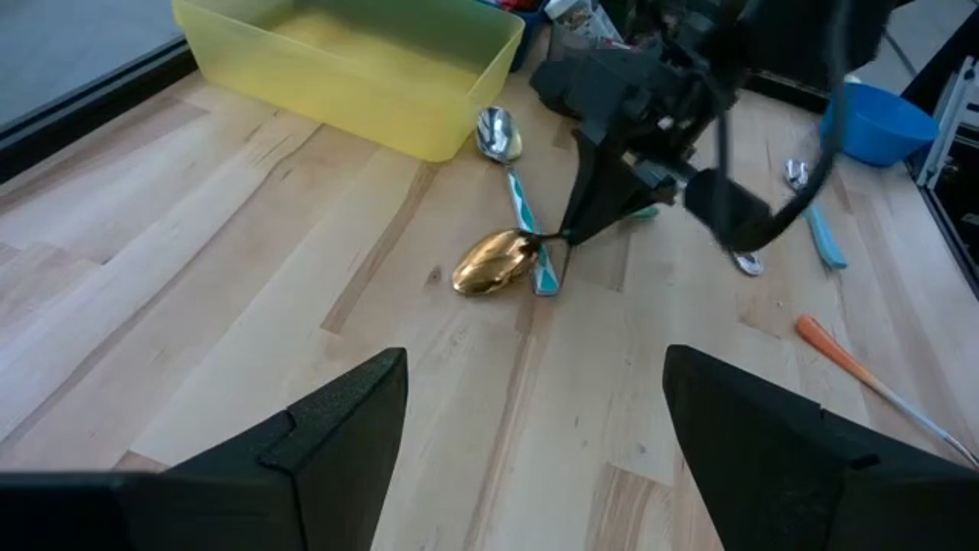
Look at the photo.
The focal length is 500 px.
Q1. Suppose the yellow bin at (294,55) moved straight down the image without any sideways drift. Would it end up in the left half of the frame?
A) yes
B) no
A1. A

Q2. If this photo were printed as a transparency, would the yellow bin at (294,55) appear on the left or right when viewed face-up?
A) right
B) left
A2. B

